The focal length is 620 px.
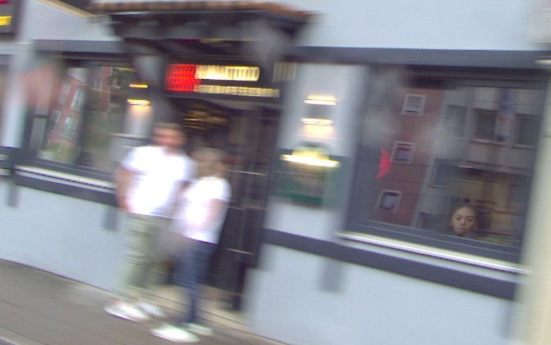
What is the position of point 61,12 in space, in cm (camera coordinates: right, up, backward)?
(-263, 190, -803)

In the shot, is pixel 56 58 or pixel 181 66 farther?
pixel 56 58

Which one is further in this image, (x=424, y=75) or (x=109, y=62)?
(x=109, y=62)

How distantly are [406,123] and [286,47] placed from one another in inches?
224

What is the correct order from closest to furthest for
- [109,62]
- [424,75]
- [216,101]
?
[424,75]
[216,101]
[109,62]

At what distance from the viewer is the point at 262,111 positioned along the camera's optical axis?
21.5 feet

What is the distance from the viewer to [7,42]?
29.1ft

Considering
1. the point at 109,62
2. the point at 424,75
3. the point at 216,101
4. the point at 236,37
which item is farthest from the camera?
the point at 109,62

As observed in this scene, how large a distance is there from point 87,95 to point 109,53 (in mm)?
717

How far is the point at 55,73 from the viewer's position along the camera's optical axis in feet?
28.1

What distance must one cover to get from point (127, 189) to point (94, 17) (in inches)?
76.3

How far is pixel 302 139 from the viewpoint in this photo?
19.4 feet

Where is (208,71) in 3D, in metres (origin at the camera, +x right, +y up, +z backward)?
(-0.70, 1.02, -6.73)

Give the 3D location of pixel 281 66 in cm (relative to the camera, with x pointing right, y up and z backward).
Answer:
(7, 98, -603)

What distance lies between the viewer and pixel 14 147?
861cm

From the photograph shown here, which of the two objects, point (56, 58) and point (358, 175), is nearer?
point (358, 175)

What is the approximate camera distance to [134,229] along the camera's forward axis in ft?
19.9

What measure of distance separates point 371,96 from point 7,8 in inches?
224

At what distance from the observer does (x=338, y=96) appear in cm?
571

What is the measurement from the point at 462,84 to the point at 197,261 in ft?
8.95

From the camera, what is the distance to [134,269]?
6.03 m

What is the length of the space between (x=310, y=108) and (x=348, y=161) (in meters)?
0.72

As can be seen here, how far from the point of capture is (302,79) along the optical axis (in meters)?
5.92
